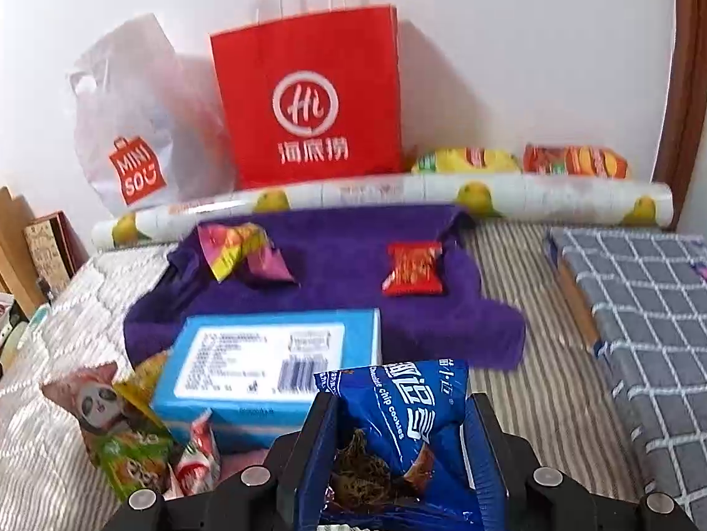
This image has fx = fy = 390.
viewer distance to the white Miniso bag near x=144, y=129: 39.1 centimeters
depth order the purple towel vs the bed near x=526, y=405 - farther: the purple towel
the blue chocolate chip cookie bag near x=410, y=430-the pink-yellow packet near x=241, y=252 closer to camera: the blue chocolate chip cookie bag
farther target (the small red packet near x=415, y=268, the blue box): the small red packet
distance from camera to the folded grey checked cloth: 27.7 centimeters
